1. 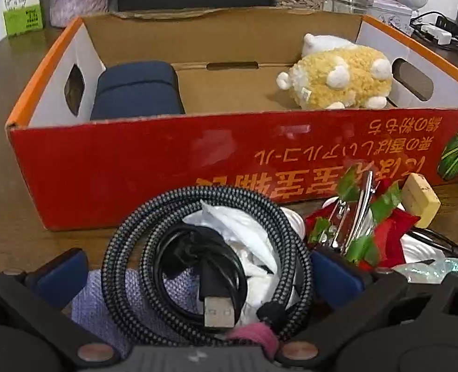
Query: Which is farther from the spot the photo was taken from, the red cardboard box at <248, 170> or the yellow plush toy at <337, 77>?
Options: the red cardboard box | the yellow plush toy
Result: the yellow plush toy
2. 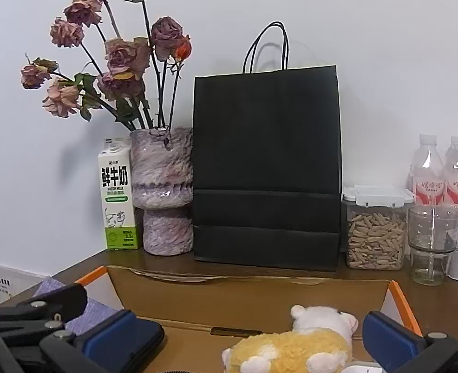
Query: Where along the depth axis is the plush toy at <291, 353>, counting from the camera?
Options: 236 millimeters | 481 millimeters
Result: 236 millimeters
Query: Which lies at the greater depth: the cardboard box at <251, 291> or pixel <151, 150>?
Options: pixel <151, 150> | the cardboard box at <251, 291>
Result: pixel <151, 150>
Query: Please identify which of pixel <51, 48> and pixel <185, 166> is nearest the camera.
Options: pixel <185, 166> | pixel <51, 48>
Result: pixel <185, 166>
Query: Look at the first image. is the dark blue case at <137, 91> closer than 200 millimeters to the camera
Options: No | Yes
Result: No
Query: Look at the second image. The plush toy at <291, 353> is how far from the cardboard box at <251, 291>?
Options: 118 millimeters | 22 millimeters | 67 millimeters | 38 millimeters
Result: 118 millimeters
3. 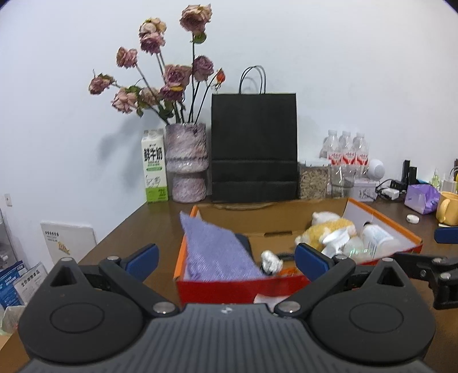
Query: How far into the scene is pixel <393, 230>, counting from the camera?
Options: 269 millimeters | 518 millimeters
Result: 269 millimeters
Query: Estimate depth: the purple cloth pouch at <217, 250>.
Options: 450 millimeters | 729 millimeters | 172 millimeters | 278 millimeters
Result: 278 millimeters
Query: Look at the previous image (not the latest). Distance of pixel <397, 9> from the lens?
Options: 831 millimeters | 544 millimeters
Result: 544 millimeters
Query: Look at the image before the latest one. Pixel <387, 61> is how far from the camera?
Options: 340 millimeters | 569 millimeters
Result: 569 millimeters
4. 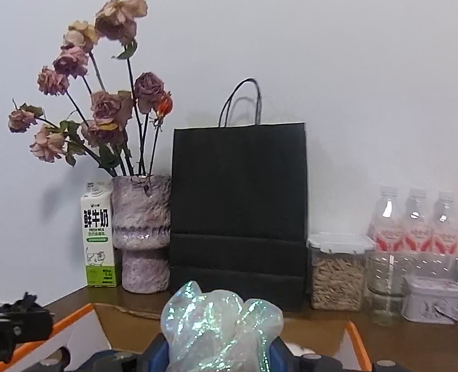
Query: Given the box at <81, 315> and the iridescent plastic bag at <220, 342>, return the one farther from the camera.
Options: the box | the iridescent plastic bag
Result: the box
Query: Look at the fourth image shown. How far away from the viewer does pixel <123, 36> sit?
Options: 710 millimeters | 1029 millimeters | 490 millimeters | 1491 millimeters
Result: 490 millimeters
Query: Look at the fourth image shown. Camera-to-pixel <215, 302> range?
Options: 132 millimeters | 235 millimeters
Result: 132 millimeters
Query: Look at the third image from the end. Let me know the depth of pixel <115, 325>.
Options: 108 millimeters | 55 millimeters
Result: 108 millimeters
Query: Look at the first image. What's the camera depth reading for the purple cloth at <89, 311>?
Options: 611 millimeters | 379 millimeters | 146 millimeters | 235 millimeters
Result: 146 millimeters
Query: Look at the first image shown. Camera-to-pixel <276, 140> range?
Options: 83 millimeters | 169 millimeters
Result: 169 millimeters
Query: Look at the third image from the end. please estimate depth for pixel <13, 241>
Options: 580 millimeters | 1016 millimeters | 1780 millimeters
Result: 1016 millimeters
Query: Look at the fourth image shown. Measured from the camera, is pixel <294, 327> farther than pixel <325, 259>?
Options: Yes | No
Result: No
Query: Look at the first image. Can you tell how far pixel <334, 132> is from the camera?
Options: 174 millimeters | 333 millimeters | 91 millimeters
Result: 174 millimeters
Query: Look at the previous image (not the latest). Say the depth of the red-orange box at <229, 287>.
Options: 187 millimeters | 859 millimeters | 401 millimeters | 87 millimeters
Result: 187 millimeters
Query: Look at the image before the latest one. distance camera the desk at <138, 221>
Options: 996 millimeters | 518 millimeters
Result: 518 millimeters
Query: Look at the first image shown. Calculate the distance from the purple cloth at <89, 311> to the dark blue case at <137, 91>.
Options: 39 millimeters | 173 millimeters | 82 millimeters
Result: 173 millimeters
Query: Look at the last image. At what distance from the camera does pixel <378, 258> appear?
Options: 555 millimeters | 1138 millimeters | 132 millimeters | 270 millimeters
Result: 555 millimeters
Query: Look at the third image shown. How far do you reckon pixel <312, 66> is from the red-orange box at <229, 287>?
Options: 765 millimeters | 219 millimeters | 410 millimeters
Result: 765 millimeters
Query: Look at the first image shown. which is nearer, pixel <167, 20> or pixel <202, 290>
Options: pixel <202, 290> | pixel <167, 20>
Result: pixel <202, 290>
